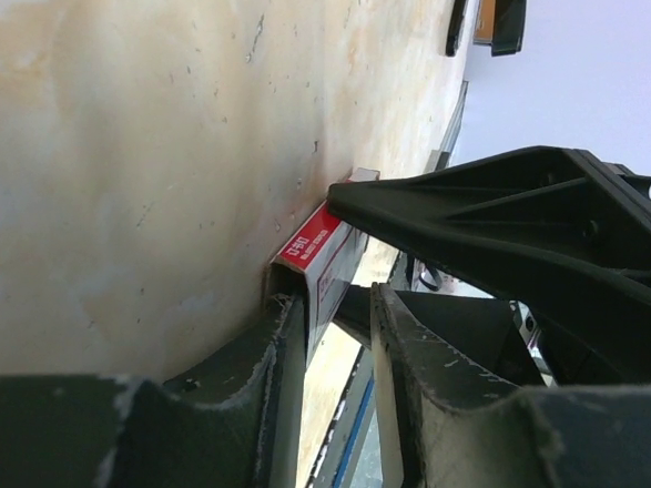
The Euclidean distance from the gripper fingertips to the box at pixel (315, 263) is 16 mm.
